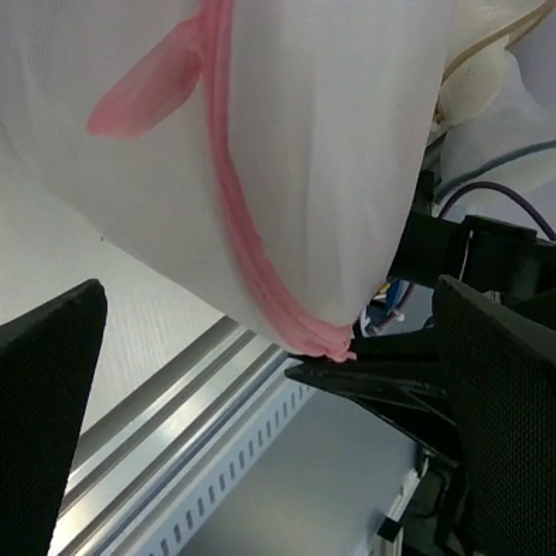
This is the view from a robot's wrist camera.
Give the along-axis distance from the fingertip plane to the laundry bag at (263, 88). (in meters)
Answer: 0.020 m
